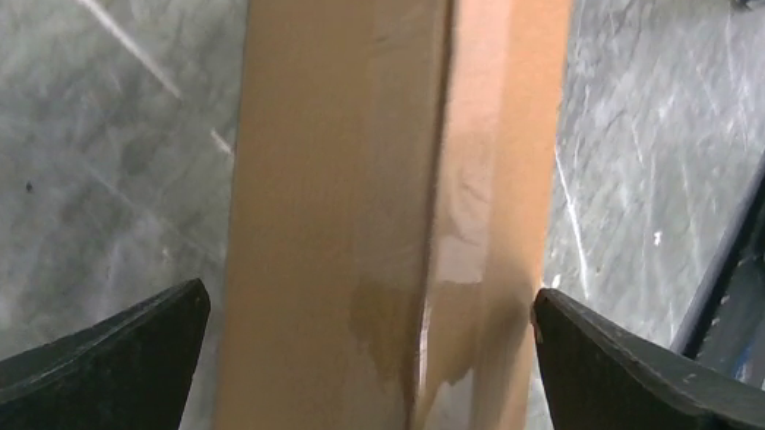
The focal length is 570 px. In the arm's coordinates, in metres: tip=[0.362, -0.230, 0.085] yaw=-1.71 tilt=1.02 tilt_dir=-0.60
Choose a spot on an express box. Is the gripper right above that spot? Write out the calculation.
Express box: at (392, 242)
Where the gripper would land: (367, 298)
Offset right in the image ≈ -0.003 m
Offset up in the image ≈ 0.016 m
Image right, in the arm's axes = (cos(yaw), sin(yaw)) = (cos(-1.71), sin(-1.71)) = (-0.139, -0.990)
Image up, in the arm's axes = (-sin(yaw), cos(yaw)) = (0.990, -0.139)
Move = offset right · image right + offset up · image up = -0.003 · (-0.139, -0.990) + 0.016 · (0.990, -0.139) = (0.016, 0.001) m
Goal = tip + move = (0.362, -0.230) + (0.016, 0.001) = (0.378, -0.229) m
Length of the move = √(0.016² + 0.001²) = 0.016 m
Lined up (within 0.02 m)? 0.016 < 0.02, so yes
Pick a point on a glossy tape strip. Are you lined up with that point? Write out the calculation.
Glossy tape strip: at (471, 212)
Where the gripper would land: (367, 298)
Offset right in the image ≈ 0.011 m
Offset up in the image ≈ 0.023 m
Image right, in the arm's axes = (cos(yaw), sin(yaw)) = (cos(-1.71), sin(-1.71)) = (-0.139, -0.990)
Image up, in the arm's axes = (-sin(yaw), cos(yaw)) = (0.990, -0.139)
Move = offset right · image right + offset up · image up = 0.011 · (-0.139, -0.990) + 0.023 · (0.990, -0.139) = (0.021, -0.014) m
Goal = tip + move = (0.362, -0.230) + (0.021, -0.014) = (0.383, -0.244) m
Length of the move = √(0.021² + (-0.014)²) = 0.025 m
Lined up (within 0.02 m)? 0.025 ≥ 0.02, so no
